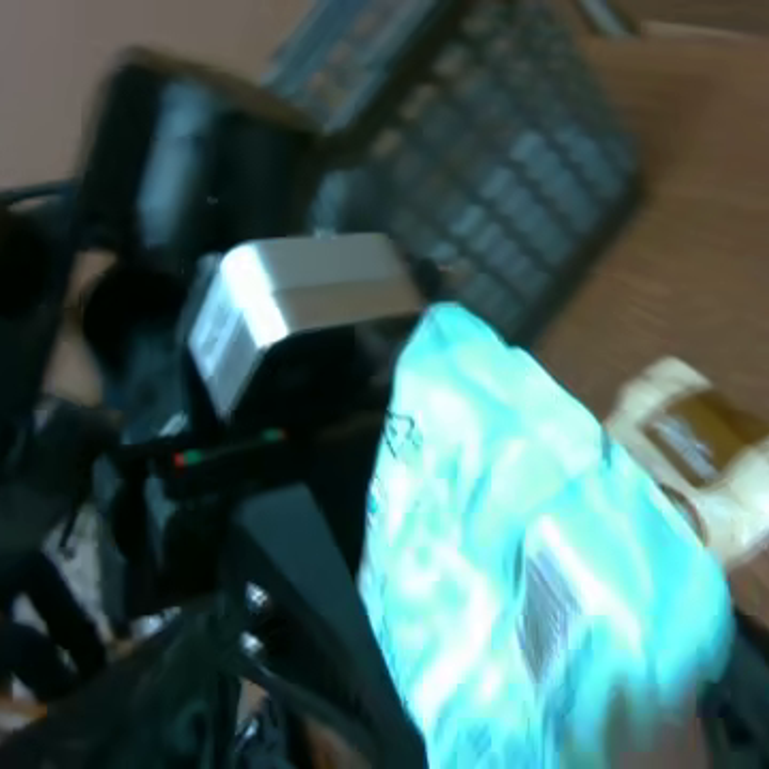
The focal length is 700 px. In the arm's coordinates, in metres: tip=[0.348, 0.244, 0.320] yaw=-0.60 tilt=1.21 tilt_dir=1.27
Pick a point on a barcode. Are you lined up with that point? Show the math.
Barcode: pixel (552, 609)
Spot straight below the gripper: (505, 646)
Offset right in the image ≈ 0.011 m
Offset up in the image ≈ 0.002 m
Image right, in the arm's axes = (cos(yaw), sin(yaw)) = (cos(-0.60), sin(-0.60)) = (0.825, -0.565)
Image up, in the arm's axes = (-sin(yaw), cos(yaw)) = (0.565, 0.825)
Move = offset right × image right + offset up × image up = 0.011 × (0.825, -0.565) + 0.002 × (0.565, 0.825) = (0.010, -0.005) m
New position = tip + move = (0.348, 0.244) + (0.010, -0.005) = (0.358, 0.239) m
Distance to move = √(0.010² + (-0.005)²) = 0.011 m
Lined up (within 0.02 m)? 0.011 < 0.02, so yes
